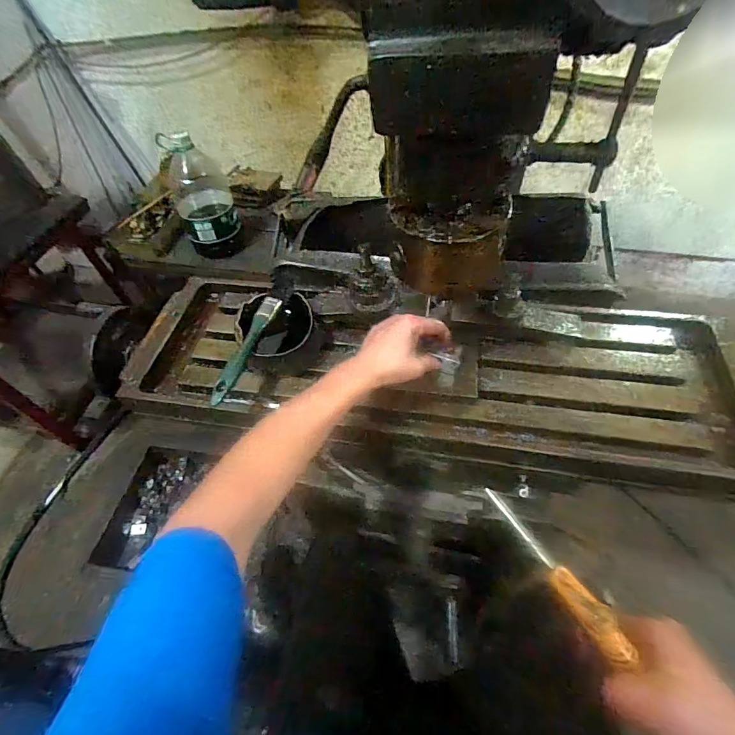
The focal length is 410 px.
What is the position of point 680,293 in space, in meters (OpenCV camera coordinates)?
(1.331, -0.313, 1.759)

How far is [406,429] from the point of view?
19.83 inches

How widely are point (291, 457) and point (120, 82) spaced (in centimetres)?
198.1

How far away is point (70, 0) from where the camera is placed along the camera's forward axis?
146.1cm

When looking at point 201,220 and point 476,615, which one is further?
point 201,220

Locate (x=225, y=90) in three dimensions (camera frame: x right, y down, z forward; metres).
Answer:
(-0.525, -1.023, 1.531)

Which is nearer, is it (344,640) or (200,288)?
(344,640)

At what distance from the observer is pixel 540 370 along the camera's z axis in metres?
0.539

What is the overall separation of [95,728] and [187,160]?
134.7 cm

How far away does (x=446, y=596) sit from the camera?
1.917 feet

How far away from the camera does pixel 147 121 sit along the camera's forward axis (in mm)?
1752

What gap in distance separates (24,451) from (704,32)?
115.11 inches

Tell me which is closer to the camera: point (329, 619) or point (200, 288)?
point (329, 619)

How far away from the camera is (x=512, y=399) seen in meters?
0.519

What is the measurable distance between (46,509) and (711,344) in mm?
1883

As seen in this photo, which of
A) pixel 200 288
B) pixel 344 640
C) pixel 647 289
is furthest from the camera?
pixel 647 289

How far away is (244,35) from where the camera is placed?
4.421ft

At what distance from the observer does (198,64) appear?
1.491 m

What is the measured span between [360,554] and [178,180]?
120.8 cm

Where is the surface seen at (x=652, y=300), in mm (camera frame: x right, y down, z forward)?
(1252, -296, 1818)

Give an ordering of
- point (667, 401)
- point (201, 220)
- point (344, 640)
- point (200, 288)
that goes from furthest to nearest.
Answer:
point (201, 220)
point (200, 288)
point (344, 640)
point (667, 401)

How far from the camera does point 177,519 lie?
0.951 ft

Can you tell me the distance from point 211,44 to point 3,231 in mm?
913
